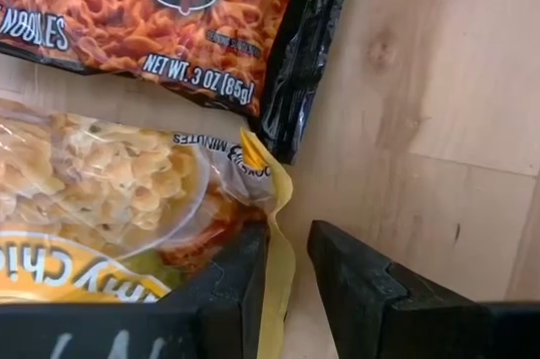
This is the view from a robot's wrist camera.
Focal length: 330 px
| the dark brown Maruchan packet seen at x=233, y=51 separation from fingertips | 0.061 m. |
